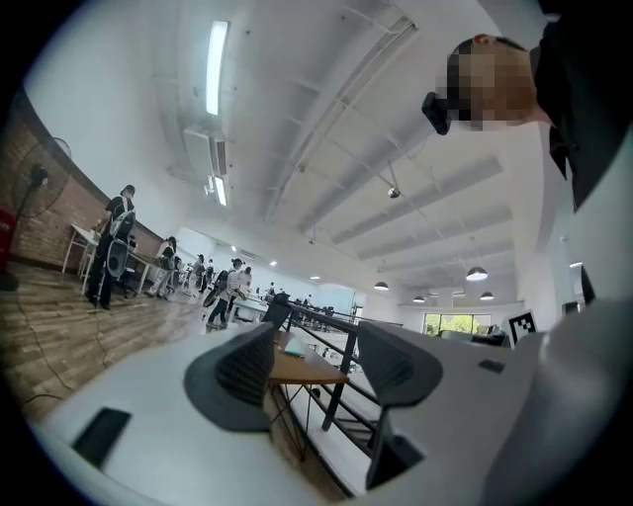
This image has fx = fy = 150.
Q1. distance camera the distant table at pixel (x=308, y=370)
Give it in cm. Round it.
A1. roughly 69 cm

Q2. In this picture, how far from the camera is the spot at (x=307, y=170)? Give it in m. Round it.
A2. roughly 2.91 m

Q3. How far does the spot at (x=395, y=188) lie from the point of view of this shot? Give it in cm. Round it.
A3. roughly 198 cm

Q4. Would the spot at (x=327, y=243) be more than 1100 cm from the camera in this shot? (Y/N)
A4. N

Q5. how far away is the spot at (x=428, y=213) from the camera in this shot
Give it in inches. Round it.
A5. roughly 127 in

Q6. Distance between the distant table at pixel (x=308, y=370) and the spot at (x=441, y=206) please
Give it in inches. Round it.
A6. roughly 161 in

